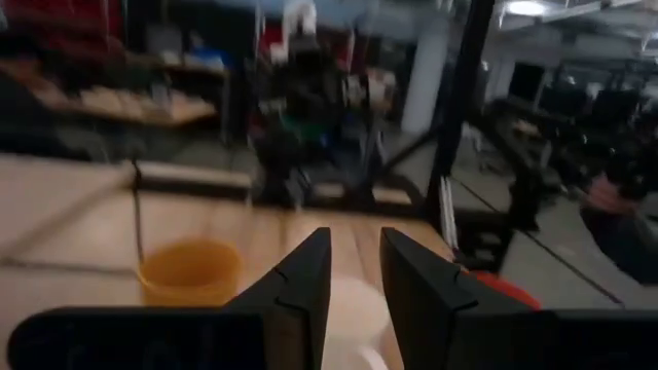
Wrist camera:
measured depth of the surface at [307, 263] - 77 mm.
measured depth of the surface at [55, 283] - 417 mm.
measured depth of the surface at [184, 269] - 326 mm.
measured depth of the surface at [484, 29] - 643 mm.
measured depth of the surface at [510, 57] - 4221 mm.
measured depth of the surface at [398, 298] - 87 mm.
